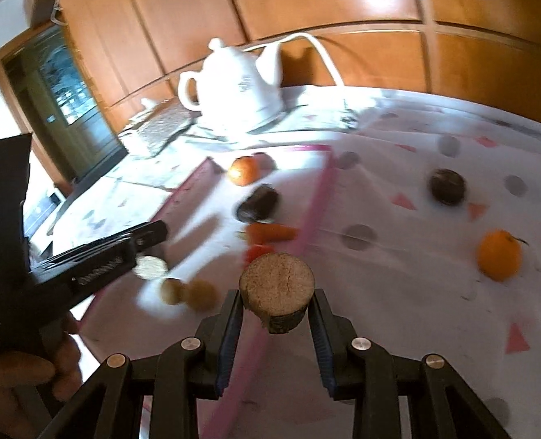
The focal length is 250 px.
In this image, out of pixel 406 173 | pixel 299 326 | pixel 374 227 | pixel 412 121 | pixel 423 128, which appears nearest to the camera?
pixel 299 326

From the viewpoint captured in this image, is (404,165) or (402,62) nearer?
(404,165)

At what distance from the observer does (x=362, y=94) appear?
0.39 metres

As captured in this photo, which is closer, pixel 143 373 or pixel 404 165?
pixel 143 373

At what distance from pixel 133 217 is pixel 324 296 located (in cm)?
36.4

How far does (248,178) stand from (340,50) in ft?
1.05

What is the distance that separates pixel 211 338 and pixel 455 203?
242 millimetres

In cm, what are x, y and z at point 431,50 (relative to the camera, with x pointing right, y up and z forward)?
(26.4, 28.6, 28.6)

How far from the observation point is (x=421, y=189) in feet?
0.74

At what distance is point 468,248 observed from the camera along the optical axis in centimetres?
16.6

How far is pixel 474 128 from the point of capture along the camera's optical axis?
268 mm

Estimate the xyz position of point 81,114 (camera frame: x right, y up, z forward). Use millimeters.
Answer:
(-2987, 1692, 2921)

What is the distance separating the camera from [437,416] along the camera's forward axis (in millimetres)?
39

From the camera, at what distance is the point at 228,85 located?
0.38 metres

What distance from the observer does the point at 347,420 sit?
0.11m

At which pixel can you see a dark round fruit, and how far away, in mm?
(448, 186), 195 mm

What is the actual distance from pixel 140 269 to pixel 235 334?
0.596ft

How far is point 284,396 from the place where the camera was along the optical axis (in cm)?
13.2
